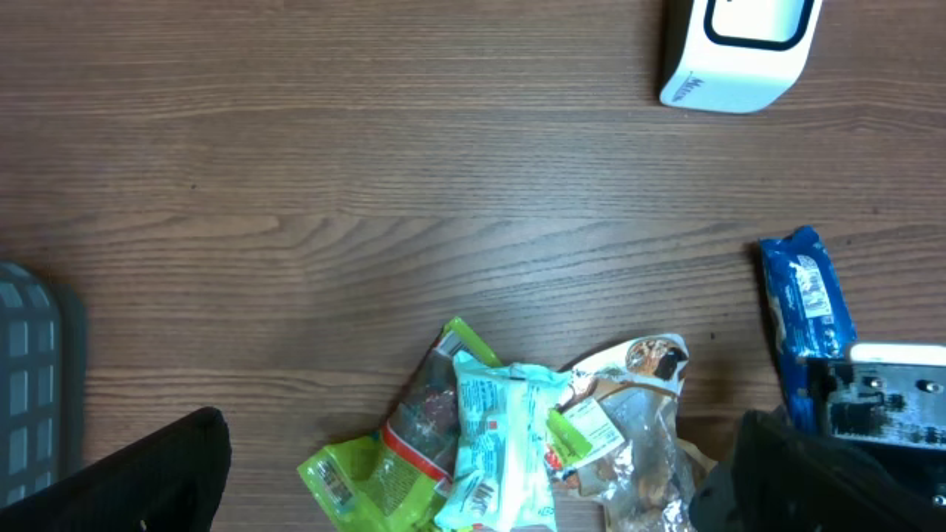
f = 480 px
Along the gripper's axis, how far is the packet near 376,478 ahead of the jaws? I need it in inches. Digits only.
6.5

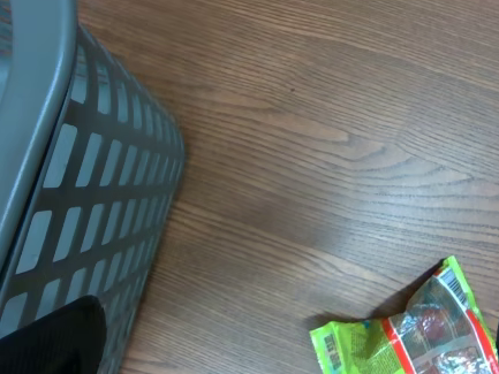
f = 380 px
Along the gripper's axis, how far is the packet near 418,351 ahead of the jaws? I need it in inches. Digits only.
6.6

